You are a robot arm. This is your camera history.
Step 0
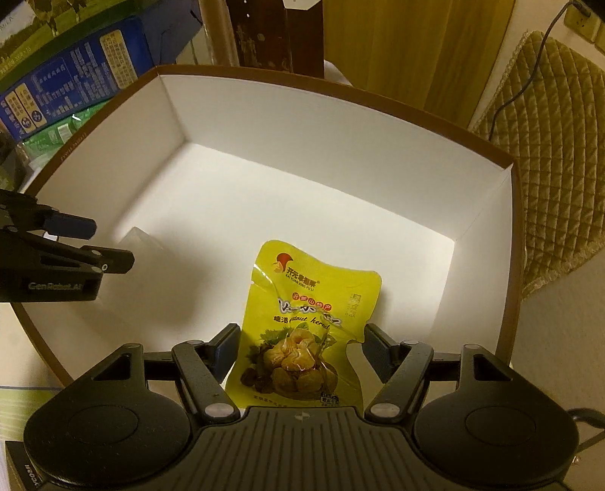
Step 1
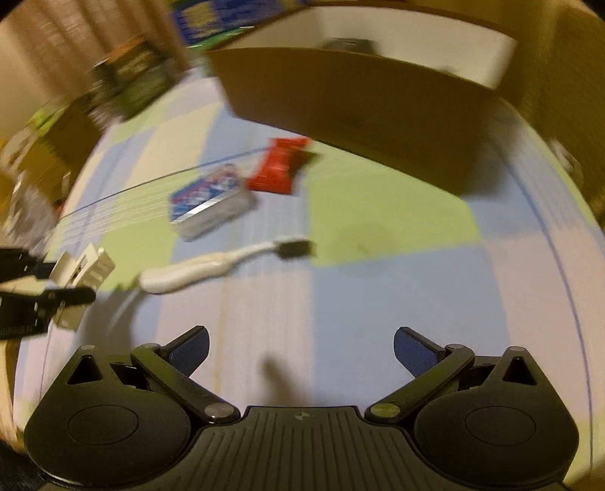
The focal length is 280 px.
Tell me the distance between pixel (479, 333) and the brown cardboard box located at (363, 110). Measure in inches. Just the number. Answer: 8.2
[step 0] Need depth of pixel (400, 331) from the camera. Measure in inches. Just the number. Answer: 8.3
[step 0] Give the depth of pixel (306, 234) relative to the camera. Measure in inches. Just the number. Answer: 9.9
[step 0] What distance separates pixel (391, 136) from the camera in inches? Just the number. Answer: 7.3
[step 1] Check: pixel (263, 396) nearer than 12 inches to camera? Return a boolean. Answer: true
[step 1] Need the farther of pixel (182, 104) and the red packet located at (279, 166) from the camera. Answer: pixel (182, 104)
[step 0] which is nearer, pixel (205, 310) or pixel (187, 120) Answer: pixel (205, 310)
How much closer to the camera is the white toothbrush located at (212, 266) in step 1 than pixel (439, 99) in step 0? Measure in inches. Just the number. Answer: 12.4
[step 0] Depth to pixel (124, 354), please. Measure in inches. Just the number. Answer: 2.9
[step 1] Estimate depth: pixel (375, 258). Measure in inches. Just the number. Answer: 8.7
